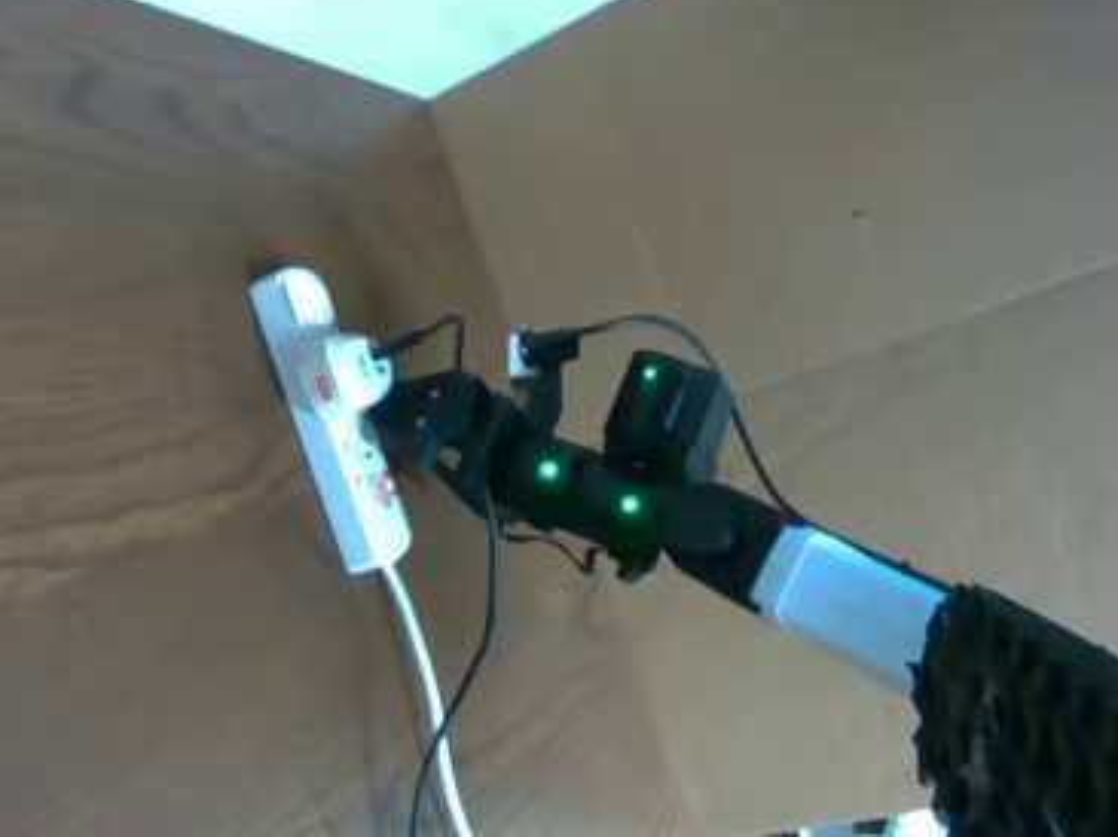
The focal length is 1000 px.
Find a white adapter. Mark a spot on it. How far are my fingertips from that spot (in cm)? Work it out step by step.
Where the fingertips would meet: pixel (434, 639), depth ~ 9.5 cm
White adapter: pixel (331, 374), depth ~ 63.0 cm
Ahead = object depth - fingertip depth = 63.0 - 9.5 = 53.5 cm
Right of the fingertips ~ -7.1 cm
Down from the fingertips ~ 2.1 cm
Distance = sqrt(ahead**2 + right**2 + down**2) = sqrt(53.5**2 + (-7.1)**2 + 2.1**2) = 54.0 cm
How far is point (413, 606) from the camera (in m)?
0.700
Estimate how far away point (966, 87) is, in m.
0.847
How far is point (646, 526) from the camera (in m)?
0.580
